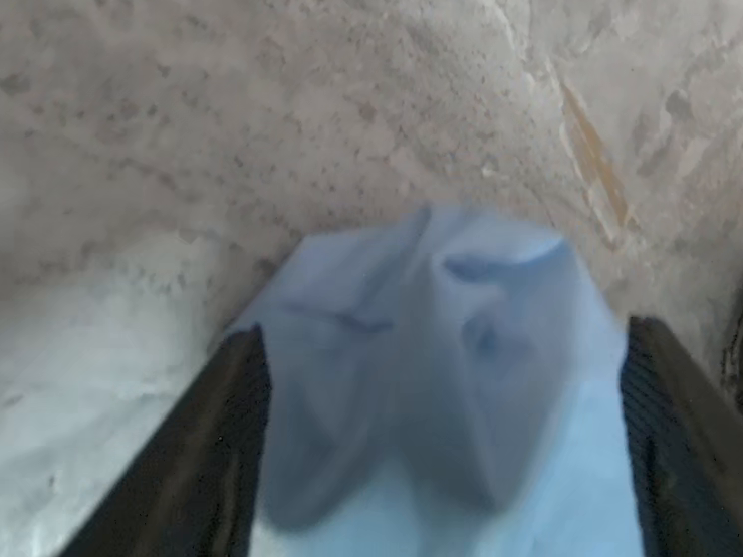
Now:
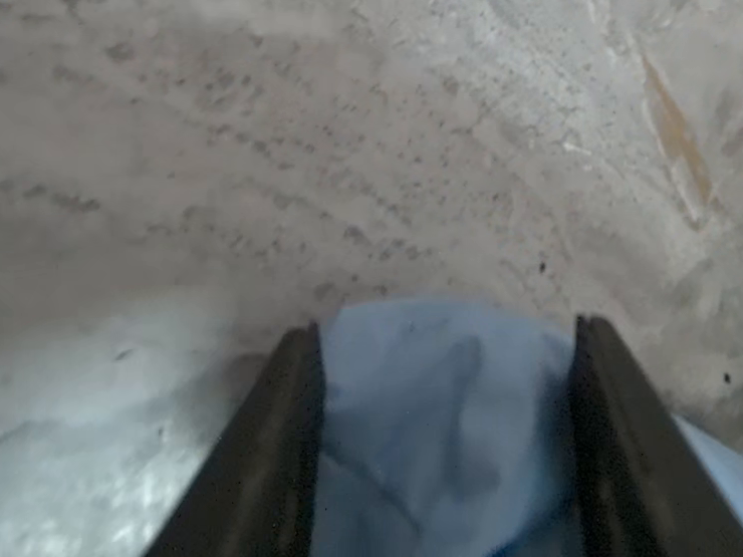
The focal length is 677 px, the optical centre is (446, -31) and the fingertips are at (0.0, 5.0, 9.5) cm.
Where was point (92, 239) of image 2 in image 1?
out of view
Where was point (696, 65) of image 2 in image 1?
[613, 89]
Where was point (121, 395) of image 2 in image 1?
[9, 445]
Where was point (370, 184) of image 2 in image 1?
[283, 214]
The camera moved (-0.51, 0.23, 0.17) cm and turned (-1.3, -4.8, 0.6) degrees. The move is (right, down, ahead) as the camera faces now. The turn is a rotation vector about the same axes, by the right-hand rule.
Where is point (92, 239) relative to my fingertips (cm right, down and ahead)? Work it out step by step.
Match in image 1: out of view, so can't triangulate
Depth ≈ 10.1 cm
Right of the camera ≈ -5.3 cm
Down from the camera ≈ 3.8 cm
Offset = (right, down, depth) − fingertips = (-5.3, 3.8, 10.1) − (0.0, 5.0, 9.5) = (-5.3, -1.2, 0.6) cm
Would the fingertips close on that exact spot? no
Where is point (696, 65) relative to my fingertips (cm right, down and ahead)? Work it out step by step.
Match in image 1: (613, 89)
Lens distortion: small
With the camera's turn undone = (613, 89) rotated by (1.3, 4.8, -0.6) degrees = (675, 74)
Shift in x = 675 − 696 = -21 px
Pixels from centre = 675 − 446 = 229 px
Depth = (focal length × move right − pixels from centre × move ahead) ÷ shift = (677 × (-0.51) − 229 × 0.17) ÷ (-21) = (-345.27 − 38.93) ÷ (-21) = -384.2 ÷ (-21) = 18.3 cm
Right of the camera ≈ 6.8 cm
Down from the camera ≈ 2.4 cm
Offset = (right, down, depth) − fingertips = (6.8, 2.4, 18.3) − (0.0, 5.0, 9.5) = (6.8, -2.6, 8.8) cm
Would the fingertips close on that exact spot? no
